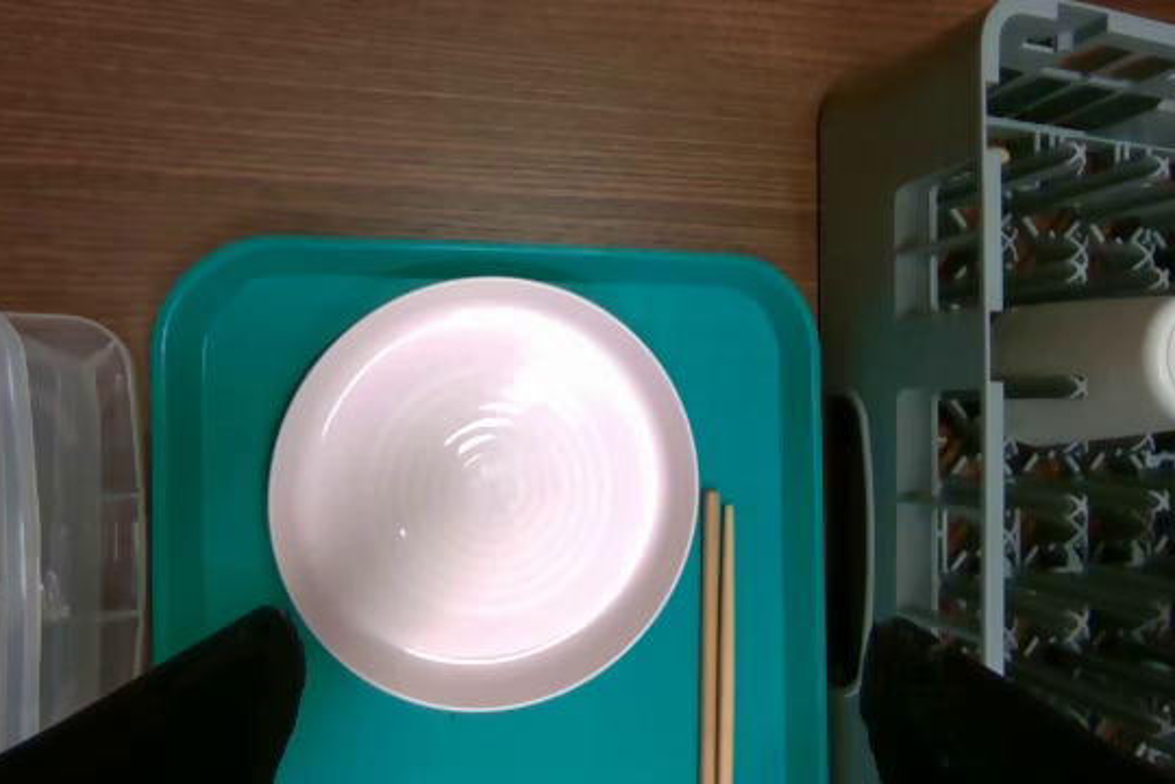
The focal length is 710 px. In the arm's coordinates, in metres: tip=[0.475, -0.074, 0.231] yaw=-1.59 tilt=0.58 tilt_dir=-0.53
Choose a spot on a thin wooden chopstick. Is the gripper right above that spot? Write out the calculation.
Thin wooden chopstick: at (710, 497)
Going straight down, the gripper lands at: (422, 488)
Error right in the picture: about 0.138 m
Error up in the picture: about -0.006 m
Picture right, in the arm's axes = (cos(yaw), sin(yaw)) = (cos(-1.59), sin(-1.59)) = (-0.019, -1.000)
Picture up, in the arm's axes = (-sin(yaw), cos(yaw)) = (1.000, -0.019)
Move = error right * picture right + error up * picture up = 0.138 * (-0.019, -1.000) + (-0.006) * (1.000, -0.019) = (-0.009, -0.138) m
Target = tip + move = (0.475, -0.074) + (-0.009, -0.138) = (0.466, -0.212) m
Distance to move = sqrt((-0.009)^2 + (-0.138)^2) = 0.138 m
Lined up (within 0.02 m)? 0.138 >= 0.02, so no
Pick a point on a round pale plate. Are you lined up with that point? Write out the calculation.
Round pale plate: at (484, 478)
Going straight down, the gripper lands at: (422, 488)
Error right in the picture: about 0.027 m
Error up in the picture: about 0.005 m
Picture right, in the arm's axes = (cos(yaw), sin(yaw)) = (cos(-1.59), sin(-1.59)) = (-0.019, -1.000)
Picture up, in the arm's axes = (-sin(yaw), cos(yaw)) = (1.000, -0.019)
Move = error right * picture right + error up * picture up = 0.027 * (-0.019, -1.000) + 0.005 * (1.000, -0.019) = (0.004, -0.027) m
Target = tip + move = (0.475, -0.074) + (0.004, -0.027) = (0.479, -0.101) m
Distance to move = sqrt(0.004^2 + (-0.027)^2) = 0.027 m
Lined up (within 0.02 m)? 0.027 >= 0.02, so no
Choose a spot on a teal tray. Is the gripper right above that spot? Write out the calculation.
Teal tray: at (275, 295)
Going straight down, the gripper lands at: (422, 488)
Error right in the picture: about -0.064 m
Error up in the picture: about 0.082 m
Picture right, in the arm's axes = (cos(yaw), sin(yaw)) = (cos(-1.59), sin(-1.59)) = (-0.019, -1.000)
Picture up, in the arm's axes = (-sin(yaw), cos(yaw)) = (1.000, -0.019)
Move = error right * picture right + error up * picture up = -0.064 * (-0.019, -1.000) + 0.082 * (1.000, -0.019) = (0.083, 0.062) m
Target = tip + move = (0.475, -0.074) + (0.083, 0.062) = (0.558, -0.012) m
Distance to move = sqrt(0.083^2 + 0.062^2) = 0.104 m
Lined up (within 0.02 m)? 0.104 >= 0.02, so no
